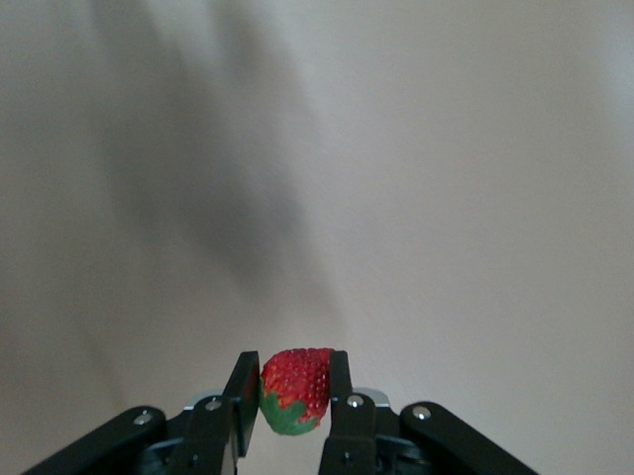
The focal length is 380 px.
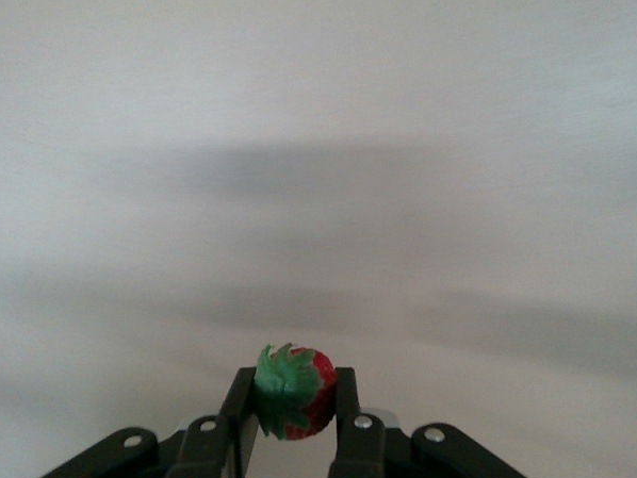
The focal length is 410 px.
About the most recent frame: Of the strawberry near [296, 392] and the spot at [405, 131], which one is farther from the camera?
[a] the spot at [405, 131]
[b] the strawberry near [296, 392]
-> [a] the spot at [405, 131]
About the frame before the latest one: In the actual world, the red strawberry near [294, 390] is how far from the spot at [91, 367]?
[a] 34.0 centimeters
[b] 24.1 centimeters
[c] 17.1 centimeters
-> [c] 17.1 centimeters
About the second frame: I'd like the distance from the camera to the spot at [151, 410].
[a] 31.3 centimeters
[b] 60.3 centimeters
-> [a] 31.3 centimeters
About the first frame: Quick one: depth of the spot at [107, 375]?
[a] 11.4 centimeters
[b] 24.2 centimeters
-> [b] 24.2 centimeters
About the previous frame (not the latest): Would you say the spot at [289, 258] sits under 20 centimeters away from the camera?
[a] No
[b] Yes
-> [a] No
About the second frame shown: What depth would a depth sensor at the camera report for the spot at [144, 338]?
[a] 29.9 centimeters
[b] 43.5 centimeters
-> [a] 29.9 centimeters
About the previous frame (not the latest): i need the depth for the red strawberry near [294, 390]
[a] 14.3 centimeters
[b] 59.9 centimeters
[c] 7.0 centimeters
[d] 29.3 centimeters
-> [a] 14.3 centimeters
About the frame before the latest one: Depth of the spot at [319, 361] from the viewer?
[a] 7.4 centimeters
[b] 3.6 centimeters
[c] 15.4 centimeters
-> [c] 15.4 centimeters
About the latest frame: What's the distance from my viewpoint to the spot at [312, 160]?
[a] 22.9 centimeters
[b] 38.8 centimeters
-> [a] 22.9 centimeters
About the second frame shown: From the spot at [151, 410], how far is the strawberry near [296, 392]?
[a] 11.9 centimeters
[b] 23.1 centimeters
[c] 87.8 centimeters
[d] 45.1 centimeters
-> [b] 23.1 centimeters
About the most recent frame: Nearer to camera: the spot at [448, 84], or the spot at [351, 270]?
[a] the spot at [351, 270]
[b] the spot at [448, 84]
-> [b] the spot at [448, 84]
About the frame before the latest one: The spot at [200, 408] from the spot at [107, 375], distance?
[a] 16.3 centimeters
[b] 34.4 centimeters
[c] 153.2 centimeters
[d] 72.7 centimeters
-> [a] 16.3 centimeters
